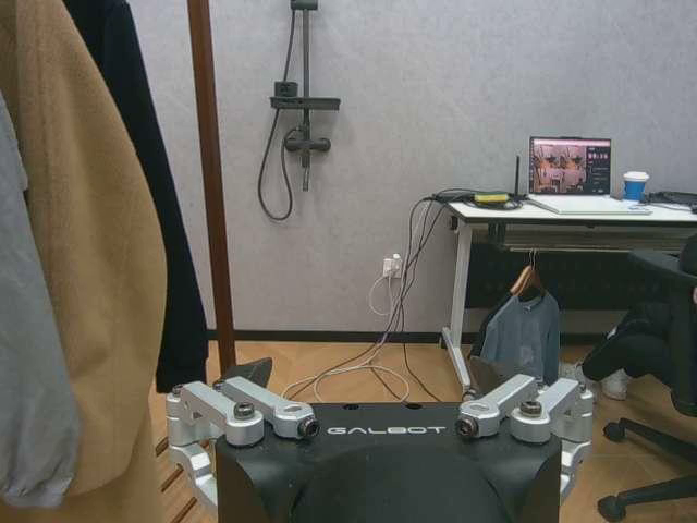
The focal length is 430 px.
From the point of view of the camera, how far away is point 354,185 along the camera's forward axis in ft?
6.137

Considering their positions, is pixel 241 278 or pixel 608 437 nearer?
pixel 608 437

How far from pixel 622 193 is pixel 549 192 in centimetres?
47.6

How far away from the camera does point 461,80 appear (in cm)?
174.7

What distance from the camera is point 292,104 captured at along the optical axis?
165.7cm

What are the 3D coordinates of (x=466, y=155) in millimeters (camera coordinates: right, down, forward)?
(495, -479, 1838)

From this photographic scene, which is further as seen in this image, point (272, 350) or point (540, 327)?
point (272, 350)

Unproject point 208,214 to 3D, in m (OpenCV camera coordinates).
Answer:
(-0.368, -0.136, 1.101)

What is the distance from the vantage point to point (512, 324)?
142.0 cm

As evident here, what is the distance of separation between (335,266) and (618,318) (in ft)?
4.590

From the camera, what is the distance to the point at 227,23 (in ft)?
5.494

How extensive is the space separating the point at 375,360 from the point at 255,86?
1.275 meters

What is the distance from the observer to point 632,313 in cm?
135.5

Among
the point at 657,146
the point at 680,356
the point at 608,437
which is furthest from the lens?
the point at 657,146

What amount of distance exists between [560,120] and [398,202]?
759mm

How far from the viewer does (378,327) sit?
2.075m

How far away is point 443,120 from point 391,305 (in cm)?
86.0

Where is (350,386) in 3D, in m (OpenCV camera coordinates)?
(-0.005, 0.485, 1.738)

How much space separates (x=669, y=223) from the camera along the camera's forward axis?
141.0 cm

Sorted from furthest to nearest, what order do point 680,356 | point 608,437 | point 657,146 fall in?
point 657,146, point 608,437, point 680,356

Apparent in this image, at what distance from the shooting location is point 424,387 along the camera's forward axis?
5.703 feet

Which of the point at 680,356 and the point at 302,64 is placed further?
the point at 302,64

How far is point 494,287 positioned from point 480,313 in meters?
0.248
